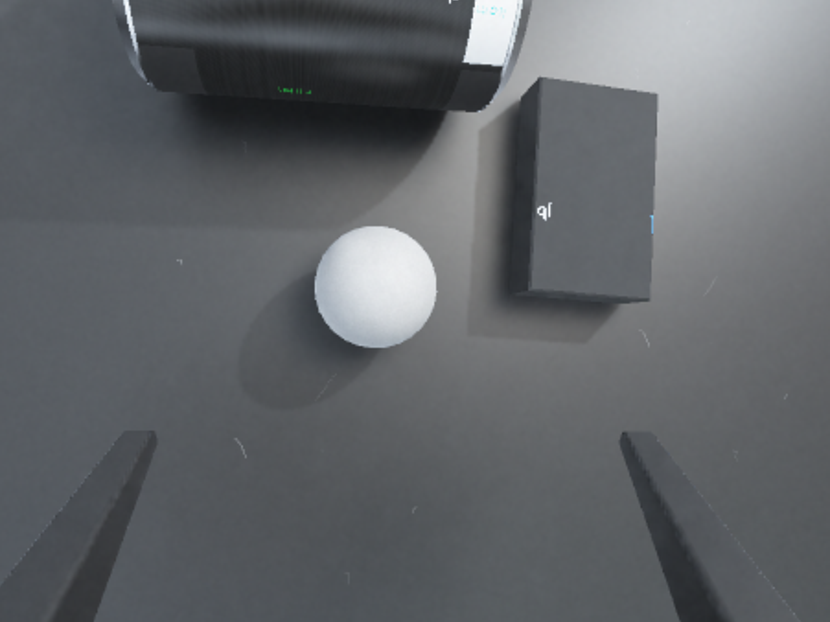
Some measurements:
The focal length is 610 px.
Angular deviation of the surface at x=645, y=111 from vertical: 90°
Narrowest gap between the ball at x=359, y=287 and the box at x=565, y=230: 0.032 m
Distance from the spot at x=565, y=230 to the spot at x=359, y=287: 0.078 m
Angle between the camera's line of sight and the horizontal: 79°
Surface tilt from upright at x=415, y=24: 44°
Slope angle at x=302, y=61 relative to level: 68°
